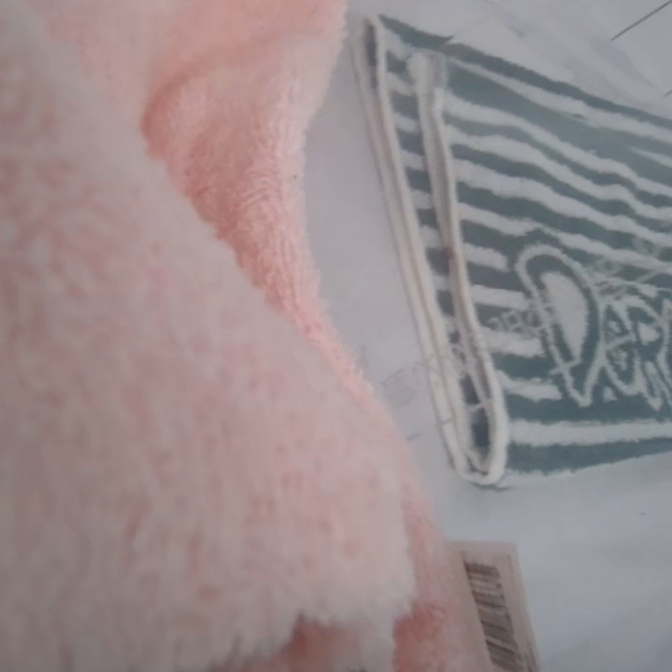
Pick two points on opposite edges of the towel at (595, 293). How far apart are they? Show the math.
Real size ≈ 18.6 cm
Edges: (549, 79), (631, 457)
Size in pixels = sqrt((631 - 549)^2 + (457 - 79)^2) = 387 px
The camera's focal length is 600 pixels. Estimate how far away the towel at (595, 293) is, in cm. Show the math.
Depth = focal length * real size / size in pixels = 600 * 18.6 / 387 = 28.8 cm
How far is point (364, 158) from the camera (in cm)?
22.7
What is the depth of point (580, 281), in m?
0.273
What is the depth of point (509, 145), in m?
0.277
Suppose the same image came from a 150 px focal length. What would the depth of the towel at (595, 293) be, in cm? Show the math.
Depth = focal length * real size / size in pixels = 150 * 18.6 / 387 = 7.2 cm
